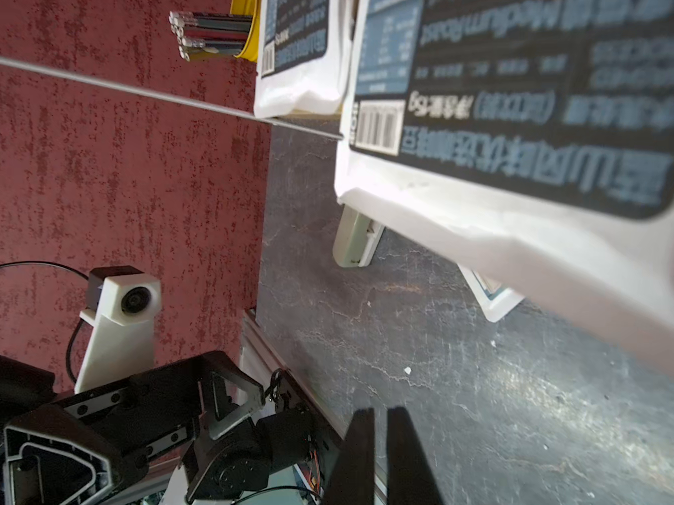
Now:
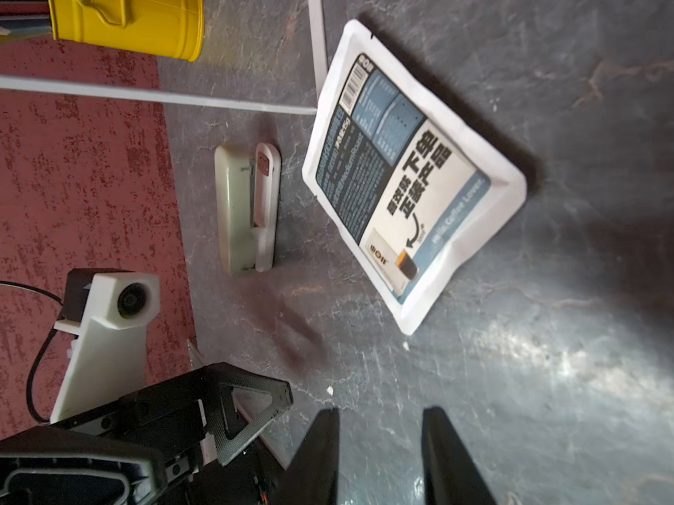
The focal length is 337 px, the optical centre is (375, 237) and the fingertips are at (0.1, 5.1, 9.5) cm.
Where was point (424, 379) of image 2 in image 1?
[505, 370]
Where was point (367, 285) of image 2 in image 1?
[467, 294]
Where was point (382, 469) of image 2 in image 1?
[448, 436]
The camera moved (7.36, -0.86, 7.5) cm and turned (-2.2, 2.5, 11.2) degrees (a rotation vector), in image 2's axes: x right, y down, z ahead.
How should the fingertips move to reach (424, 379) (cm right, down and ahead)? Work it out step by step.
In image 1: (505, 370)
Lens distortion: small
Corrected for the turn = (505, 370) rotated by (2.2, -2.5, -11.2) degrees = (508, 328)
Disparity in x = 508 - 424 = 84 px
Pixels from centre = 508 - 375 = 133 px
Depth = (focal length * move right - pixels from centre * move ahead) / disparity = (337 * 7.36 - 133 * 7.5) / 84 = (2480.32 - 997.5) / 84 = 1482.82 / 84 = 17.7 cm
Right of the camera: about 2.6 cm
Down from the camera: about 6.9 cm
Offset = (right, down, depth) - fingertips = (2.6, 6.9, 17.7) - (0.1, 5.1, 9.5) = (2.5, 1.8, 8.2) cm
Would the fingertips close on that exact spot? no
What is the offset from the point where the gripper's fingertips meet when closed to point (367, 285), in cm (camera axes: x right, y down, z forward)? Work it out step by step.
In image 1: (467, 294)
Lens distortion: small
Corrected for the turn = (467, 294) rotated by (2.2, -2.5, -11.2) degrees = (459, 263)
Disparity in x = 459 - 367 = 92 px
Pixels from centre = 459 - 375 = 84 px
Depth = (focal length * move right - pixels from centre * move ahead) / disparity = (337 * 7.36 - 84 * 7.5) / 92 = (2480.32 - 630) / 92 = 1850.32 / 92 = 20.1 cm
Right of the camera: about -0.4 cm
Down from the camera: about 2.7 cm
Offset = (right, down, depth) - fingertips = (-0.4, 2.7, 20.1) - (0.1, 5.1, 9.5) = (-0.5, -2.4, 10.6) cm
Would the fingertips close on that exact spot? no
